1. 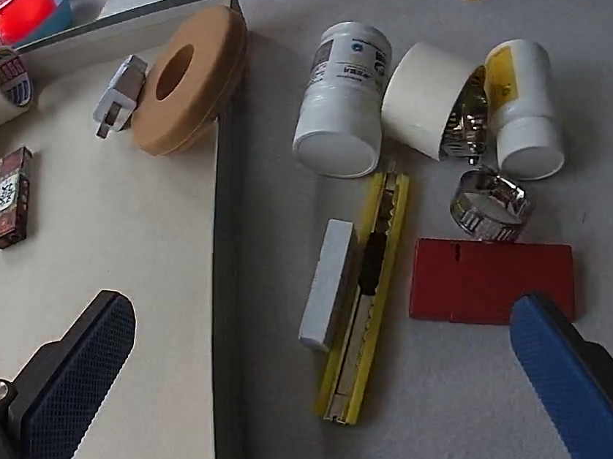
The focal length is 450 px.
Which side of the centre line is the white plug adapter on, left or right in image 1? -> Left
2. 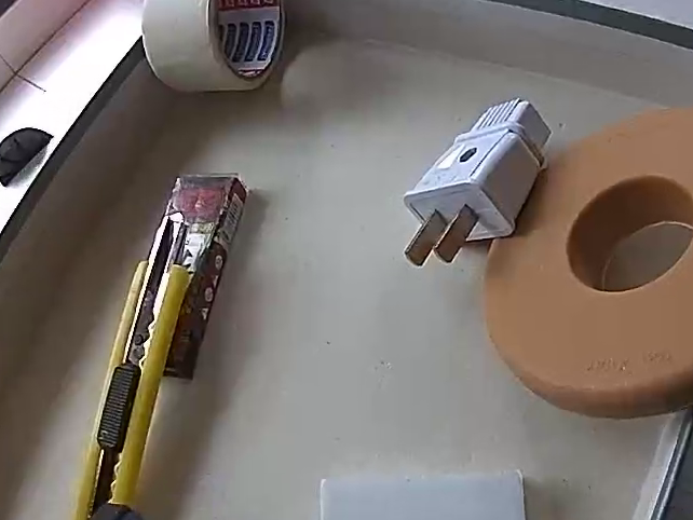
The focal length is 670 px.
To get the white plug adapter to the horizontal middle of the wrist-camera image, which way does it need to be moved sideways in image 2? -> Left
